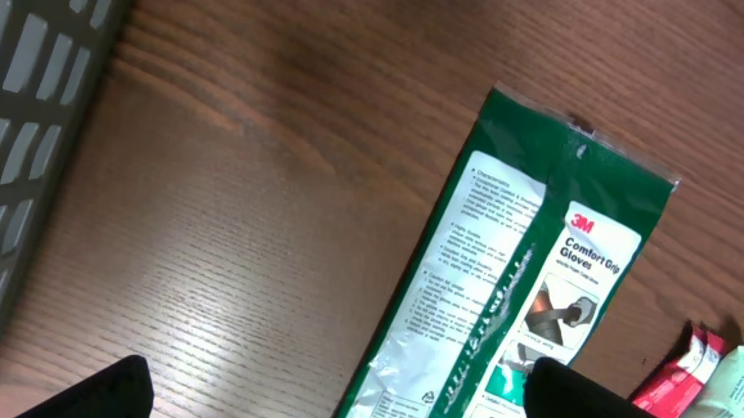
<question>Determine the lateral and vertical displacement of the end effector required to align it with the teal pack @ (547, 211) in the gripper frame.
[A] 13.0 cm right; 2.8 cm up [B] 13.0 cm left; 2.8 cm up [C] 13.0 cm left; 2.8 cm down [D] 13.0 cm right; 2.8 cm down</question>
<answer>D</answer>
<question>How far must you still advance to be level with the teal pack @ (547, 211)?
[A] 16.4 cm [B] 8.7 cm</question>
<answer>A</answer>
